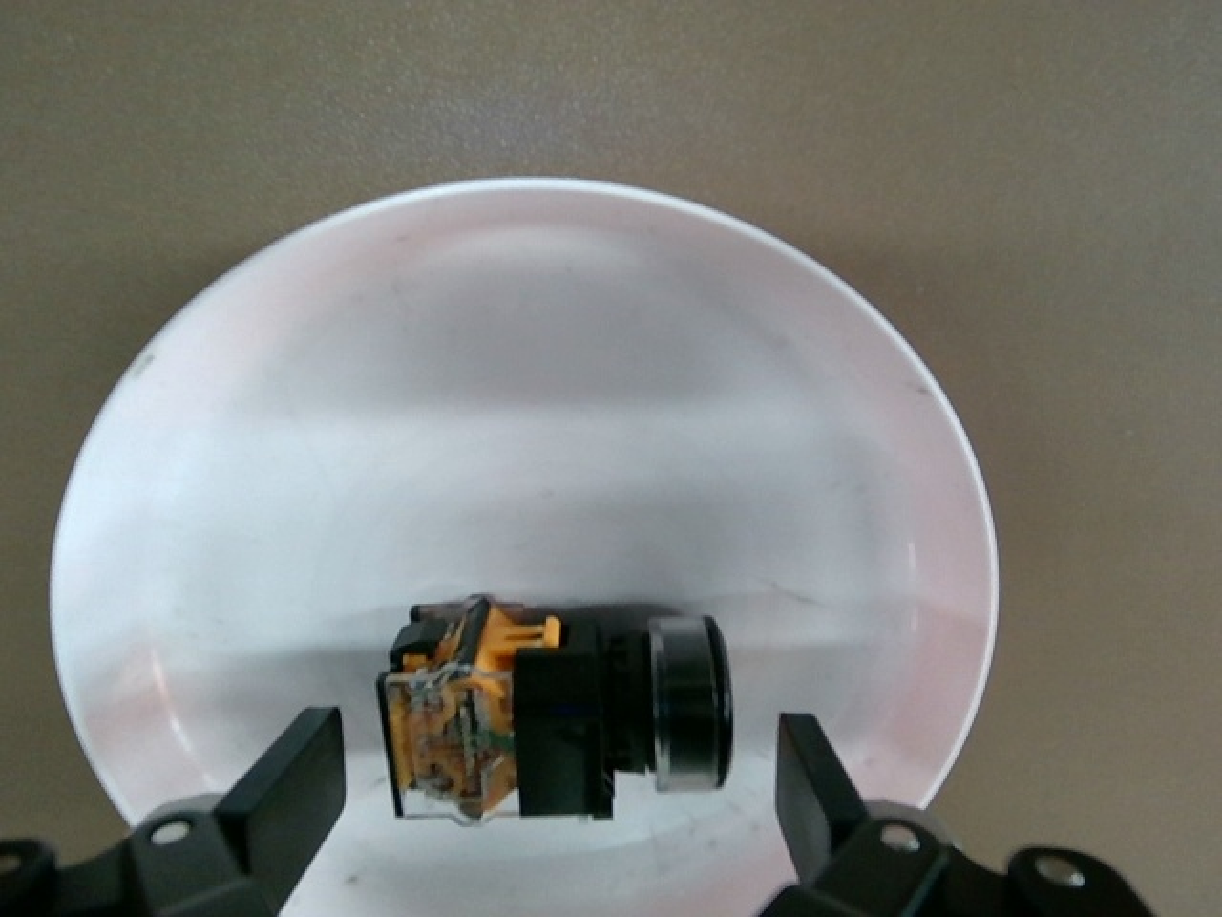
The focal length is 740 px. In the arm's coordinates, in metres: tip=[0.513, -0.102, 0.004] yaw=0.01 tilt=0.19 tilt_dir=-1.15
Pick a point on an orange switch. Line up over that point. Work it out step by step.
Orange switch: pixel (556, 719)
Where the gripper would land: (567, 731)
Gap right in the image ≈ -0.002 m
Gap up in the image ≈ 0.024 m
Image right, in the arm's axes = (cos(yaw), sin(yaw)) = (cos(0.01), sin(0.01)) = (1.000, 0.010)
Image up, in the arm's axes = (-sin(yaw), cos(yaw)) = (-0.010, 1.000)
Move = gap right * image right + gap up * image up = -0.002 * (1.000, 0.010) + 0.024 * (-0.010, 1.000) = (-0.002, 0.024) m
Goal = tip + move = (0.513, -0.102) + (-0.002, 0.024) = (0.511, -0.078) m
Length of the move = sqrt((-0.002)^2 + 0.024^2) = 0.024 m
Lined up before the move (within 0.02 m)? 0.024 >= 0.02, so no
